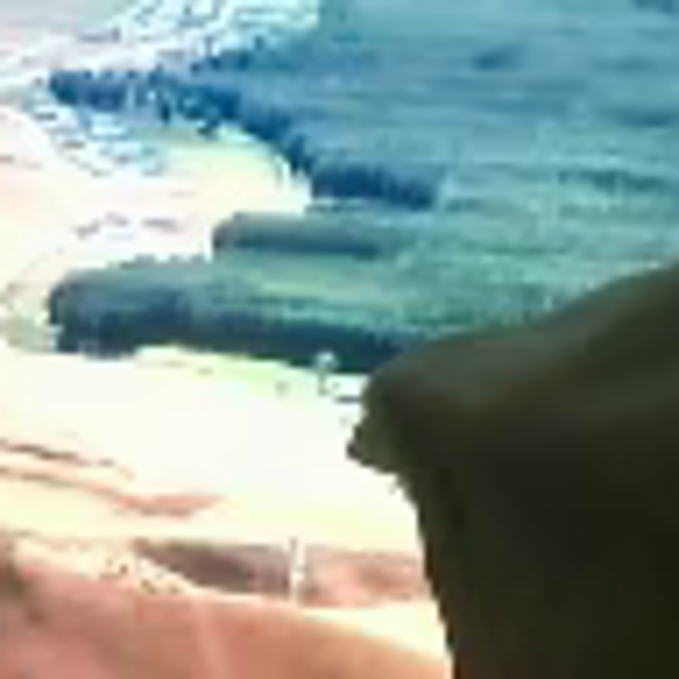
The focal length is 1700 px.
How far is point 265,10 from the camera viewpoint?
1.785 feet

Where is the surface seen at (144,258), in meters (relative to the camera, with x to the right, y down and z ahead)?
(-0.059, -0.025, 0.520)

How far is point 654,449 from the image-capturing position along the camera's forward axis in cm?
32.0

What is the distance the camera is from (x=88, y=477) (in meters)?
0.497

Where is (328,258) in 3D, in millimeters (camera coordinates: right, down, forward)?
(-3, -24, 513)

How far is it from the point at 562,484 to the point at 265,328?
7.72 inches

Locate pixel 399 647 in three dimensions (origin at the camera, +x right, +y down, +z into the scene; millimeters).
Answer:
(17, 86, 473)

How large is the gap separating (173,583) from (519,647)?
0.568 feet

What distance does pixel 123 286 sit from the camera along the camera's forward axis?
0.518 metres

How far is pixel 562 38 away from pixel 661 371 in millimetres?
217

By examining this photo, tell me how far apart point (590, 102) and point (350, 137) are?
72mm

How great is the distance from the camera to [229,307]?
0.511 meters

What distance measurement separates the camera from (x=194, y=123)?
0.535 metres

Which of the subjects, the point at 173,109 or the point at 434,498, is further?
the point at 173,109

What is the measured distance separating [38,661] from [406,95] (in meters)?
0.203

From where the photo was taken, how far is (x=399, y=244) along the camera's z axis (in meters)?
0.511

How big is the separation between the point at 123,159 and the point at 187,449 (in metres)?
0.099

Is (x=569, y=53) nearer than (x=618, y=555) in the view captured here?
No

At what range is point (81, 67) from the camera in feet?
1.798

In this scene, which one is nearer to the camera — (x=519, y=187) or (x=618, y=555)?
(x=618, y=555)

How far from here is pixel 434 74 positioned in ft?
1.734
